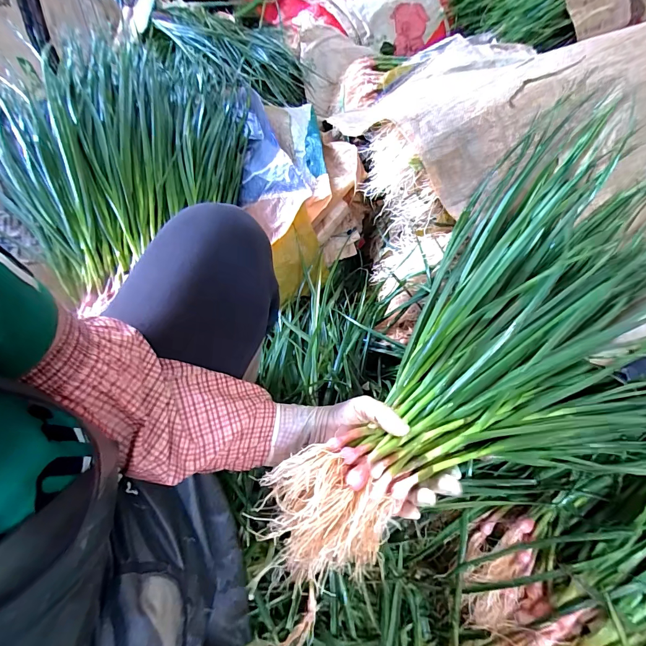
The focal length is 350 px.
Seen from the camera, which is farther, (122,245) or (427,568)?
(122,245)

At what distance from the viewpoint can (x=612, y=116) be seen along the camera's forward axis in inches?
18.05

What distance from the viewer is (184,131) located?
0.693 metres

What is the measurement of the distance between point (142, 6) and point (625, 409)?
143.5 cm

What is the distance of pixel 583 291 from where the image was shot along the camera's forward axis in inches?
16.53

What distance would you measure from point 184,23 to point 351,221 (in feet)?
2.532

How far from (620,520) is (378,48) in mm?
1288

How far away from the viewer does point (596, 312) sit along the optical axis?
1.346ft

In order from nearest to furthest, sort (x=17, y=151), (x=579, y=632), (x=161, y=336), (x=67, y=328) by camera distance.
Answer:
1. (x=67, y=328)
2. (x=161, y=336)
3. (x=579, y=632)
4. (x=17, y=151)

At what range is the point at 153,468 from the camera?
317 millimetres

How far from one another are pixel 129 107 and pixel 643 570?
998 mm

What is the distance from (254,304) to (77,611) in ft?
0.823

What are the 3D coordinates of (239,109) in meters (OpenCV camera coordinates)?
(-0.192, -0.489, 0.799)

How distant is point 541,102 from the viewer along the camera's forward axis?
473 mm

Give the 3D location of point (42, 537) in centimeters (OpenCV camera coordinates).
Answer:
(-14.3, 10.9, 17.8)

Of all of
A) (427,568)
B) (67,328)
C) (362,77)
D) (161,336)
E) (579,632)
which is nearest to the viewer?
(67,328)

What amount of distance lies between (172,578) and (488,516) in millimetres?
375

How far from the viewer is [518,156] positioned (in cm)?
48.9

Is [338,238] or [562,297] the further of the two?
[338,238]

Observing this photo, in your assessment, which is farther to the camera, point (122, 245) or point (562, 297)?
point (122, 245)

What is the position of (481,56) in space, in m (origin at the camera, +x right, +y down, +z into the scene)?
(0.363, -0.611, 0.802)

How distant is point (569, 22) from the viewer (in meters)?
0.979

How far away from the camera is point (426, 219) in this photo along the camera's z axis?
54.9 centimetres
